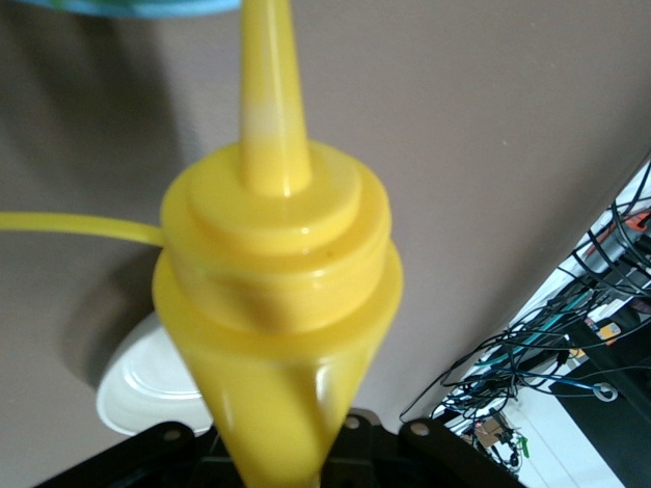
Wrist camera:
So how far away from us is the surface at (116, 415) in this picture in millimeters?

266 millimeters

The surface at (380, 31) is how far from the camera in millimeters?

172 millimeters

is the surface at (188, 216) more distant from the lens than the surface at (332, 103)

no

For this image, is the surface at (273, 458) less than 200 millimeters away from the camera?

yes

